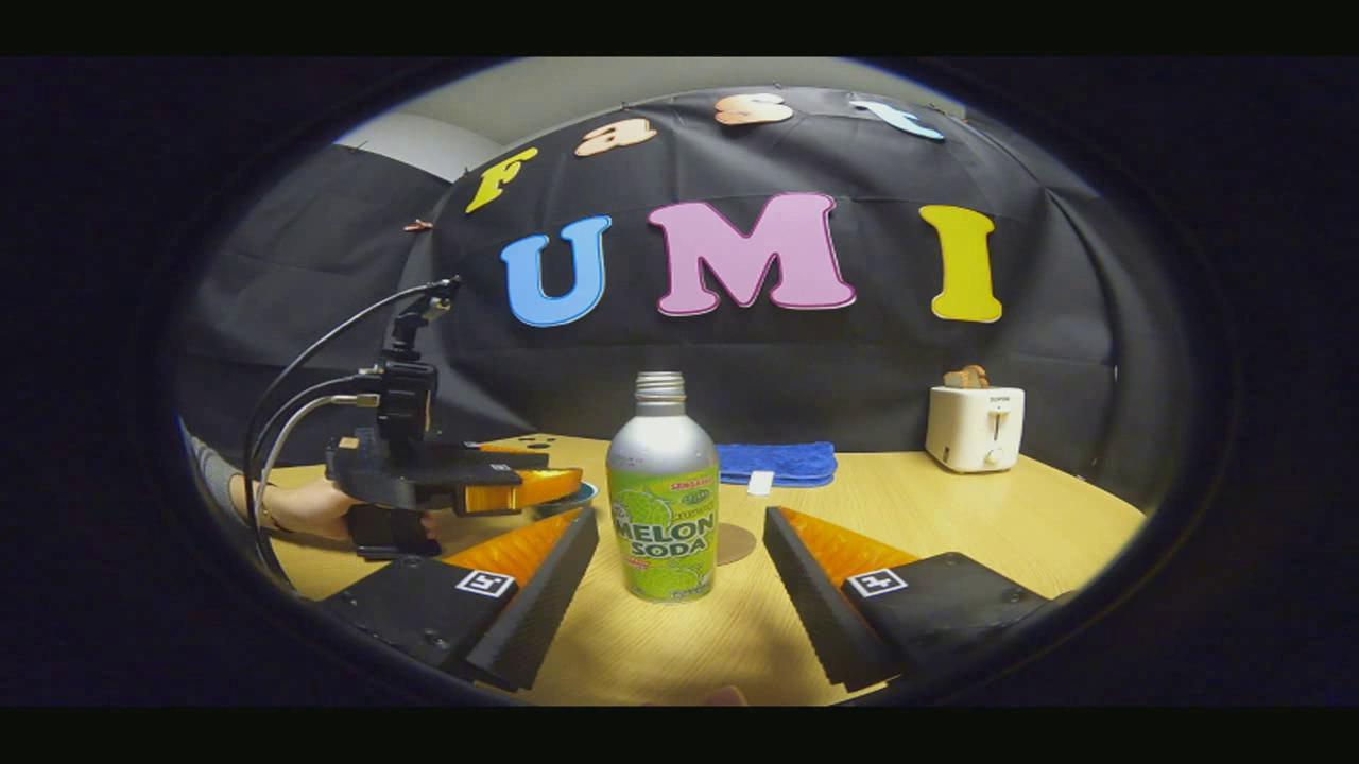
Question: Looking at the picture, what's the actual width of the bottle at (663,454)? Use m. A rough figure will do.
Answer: 0.06 m, roughly.

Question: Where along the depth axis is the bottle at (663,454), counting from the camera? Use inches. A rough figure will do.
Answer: Roughly 7 in.

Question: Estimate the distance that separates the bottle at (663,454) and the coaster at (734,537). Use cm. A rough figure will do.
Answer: Around 17 cm, point to point.

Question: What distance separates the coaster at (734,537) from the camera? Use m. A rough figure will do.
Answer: I'd say 0.28 m.

